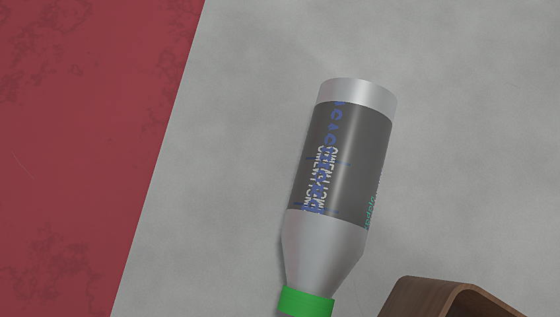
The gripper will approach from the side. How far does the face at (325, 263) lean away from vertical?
65°
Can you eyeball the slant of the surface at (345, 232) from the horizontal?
23°
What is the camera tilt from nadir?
13°
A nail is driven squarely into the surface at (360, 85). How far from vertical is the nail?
5°
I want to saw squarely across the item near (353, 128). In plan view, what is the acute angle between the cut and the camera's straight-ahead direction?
75°
